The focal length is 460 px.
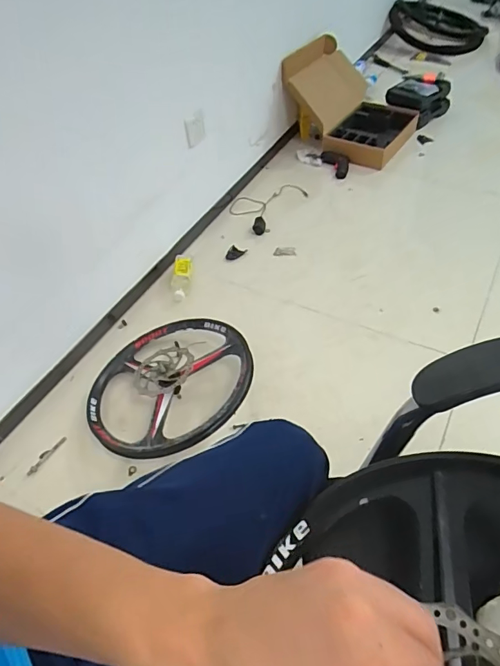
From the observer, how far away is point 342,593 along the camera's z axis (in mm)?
209

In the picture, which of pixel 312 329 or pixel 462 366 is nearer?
pixel 462 366

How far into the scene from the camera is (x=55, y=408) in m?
1.140

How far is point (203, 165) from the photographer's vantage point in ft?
5.062

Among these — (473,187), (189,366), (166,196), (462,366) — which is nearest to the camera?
(462,366)

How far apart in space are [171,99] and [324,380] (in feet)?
2.711

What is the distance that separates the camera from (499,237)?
4.596ft

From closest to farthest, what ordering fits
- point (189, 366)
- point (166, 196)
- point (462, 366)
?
point (462, 366) < point (189, 366) < point (166, 196)

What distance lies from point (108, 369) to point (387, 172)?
4.277ft

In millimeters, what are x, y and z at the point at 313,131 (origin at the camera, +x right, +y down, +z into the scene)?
(293, -931, 2122)

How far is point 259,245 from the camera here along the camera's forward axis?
1.552m

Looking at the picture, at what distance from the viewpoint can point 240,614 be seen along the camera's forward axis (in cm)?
22.2

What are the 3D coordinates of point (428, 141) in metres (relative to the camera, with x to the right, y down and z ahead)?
(0.755, -0.809, 1.938)

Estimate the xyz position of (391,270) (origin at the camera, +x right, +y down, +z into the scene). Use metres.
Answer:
(0.432, -0.190, 1.401)

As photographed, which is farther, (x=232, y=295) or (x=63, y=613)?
(x=232, y=295)

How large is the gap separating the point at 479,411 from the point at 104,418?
37.16 inches

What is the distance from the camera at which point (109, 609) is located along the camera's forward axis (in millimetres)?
234

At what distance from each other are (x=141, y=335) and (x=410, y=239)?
35.18 inches

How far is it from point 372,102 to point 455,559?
2.029m

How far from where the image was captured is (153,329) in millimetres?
1269

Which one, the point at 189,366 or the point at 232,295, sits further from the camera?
the point at 232,295

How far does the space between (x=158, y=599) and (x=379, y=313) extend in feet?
3.804

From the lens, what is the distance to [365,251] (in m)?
1.479
